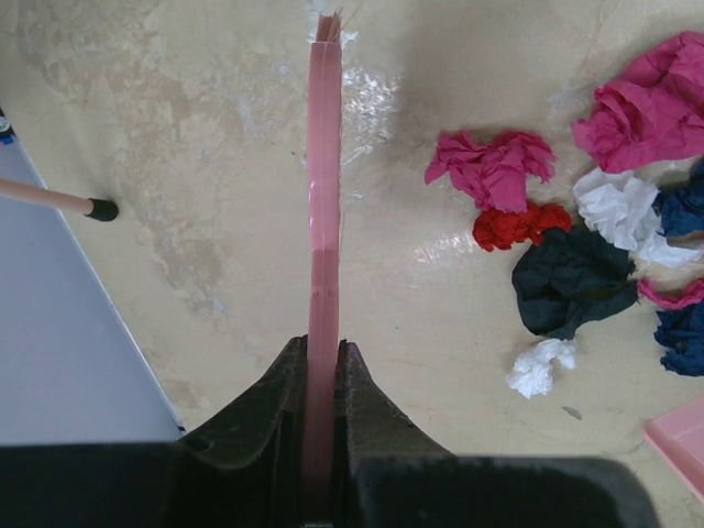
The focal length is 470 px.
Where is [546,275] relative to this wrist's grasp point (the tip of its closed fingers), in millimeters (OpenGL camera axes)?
(118, 19, -118)

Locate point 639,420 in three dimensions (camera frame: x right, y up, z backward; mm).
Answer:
(186, -102, -303)

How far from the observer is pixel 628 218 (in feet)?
0.76

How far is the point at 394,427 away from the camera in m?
0.08

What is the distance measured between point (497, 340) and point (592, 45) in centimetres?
18.4

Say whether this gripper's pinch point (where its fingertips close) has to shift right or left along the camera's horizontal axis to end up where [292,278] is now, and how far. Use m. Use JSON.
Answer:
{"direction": "left", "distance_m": 0.040}

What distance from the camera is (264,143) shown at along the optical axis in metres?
0.33

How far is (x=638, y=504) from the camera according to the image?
0.03 meters

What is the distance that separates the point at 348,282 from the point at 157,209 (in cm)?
18.5

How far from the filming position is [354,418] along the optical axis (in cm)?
8.4

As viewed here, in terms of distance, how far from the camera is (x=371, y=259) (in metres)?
0.34

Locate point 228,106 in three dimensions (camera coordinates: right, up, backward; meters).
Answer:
(-0.086, 0.110, -0.329)

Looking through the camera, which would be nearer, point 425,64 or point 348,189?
point 425,64

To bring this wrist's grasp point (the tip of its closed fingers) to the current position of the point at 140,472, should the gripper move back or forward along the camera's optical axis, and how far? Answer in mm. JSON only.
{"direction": "back", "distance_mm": 116}

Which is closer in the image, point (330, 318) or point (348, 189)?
point (330, 318)

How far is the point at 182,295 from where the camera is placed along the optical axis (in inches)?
17.65

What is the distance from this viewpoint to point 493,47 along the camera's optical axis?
9.59 inches

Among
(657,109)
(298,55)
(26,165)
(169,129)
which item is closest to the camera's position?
(657,109)

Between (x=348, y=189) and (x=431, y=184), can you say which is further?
(x=348, y=189)

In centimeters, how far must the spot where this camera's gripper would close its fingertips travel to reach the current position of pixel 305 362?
3.0

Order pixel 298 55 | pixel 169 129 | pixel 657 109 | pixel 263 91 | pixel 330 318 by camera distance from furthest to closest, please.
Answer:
pixel 169 129
pixel 263 91
pixel 298 55
pixel 657 109
pixel 330 318

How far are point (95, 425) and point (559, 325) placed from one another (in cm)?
50.7

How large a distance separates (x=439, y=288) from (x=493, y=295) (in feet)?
0.12

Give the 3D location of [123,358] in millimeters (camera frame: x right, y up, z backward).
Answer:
(-275, -113, -565)

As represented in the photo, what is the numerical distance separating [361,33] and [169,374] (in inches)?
16.44

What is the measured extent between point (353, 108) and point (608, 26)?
140 mm

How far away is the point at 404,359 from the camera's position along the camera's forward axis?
0.36 meters
